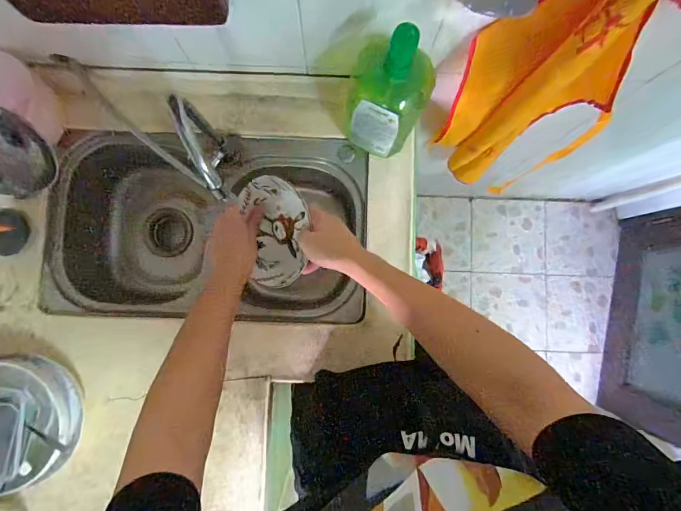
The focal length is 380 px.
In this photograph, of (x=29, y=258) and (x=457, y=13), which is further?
(x=29, y=258)

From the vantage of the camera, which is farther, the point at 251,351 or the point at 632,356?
the point at 632,356

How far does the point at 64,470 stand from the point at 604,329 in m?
1.705

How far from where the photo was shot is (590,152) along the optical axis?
140.4cm

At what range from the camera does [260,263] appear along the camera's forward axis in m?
0.619

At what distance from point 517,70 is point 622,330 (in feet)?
4.187

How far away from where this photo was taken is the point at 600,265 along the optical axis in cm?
150.8

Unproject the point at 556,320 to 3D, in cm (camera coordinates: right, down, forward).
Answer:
(84.5, 25.5, 147.5)

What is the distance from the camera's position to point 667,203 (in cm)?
130.6

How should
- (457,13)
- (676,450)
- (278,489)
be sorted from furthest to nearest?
1. (676,450)
2. (278,489)
3. (457,13)

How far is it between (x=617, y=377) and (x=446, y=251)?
0.770 meters

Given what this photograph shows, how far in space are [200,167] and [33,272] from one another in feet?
1.612

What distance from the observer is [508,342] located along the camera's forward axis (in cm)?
36.6

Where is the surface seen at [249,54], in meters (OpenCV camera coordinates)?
(-0.156, -0.344, 0.646)

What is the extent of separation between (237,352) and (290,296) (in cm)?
14.0

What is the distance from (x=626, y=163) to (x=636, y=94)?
22.5 centimetres

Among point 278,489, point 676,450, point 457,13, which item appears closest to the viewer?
point 457,13

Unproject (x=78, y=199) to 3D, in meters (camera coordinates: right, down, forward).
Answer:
(-0.527, -0.114, 0.759)

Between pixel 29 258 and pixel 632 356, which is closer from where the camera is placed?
pixel 29 258

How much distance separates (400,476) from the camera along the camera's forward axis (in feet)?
1.020

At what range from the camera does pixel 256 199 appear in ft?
2.029

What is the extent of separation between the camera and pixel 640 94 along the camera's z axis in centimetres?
122.7

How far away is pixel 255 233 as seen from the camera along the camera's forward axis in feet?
2.055
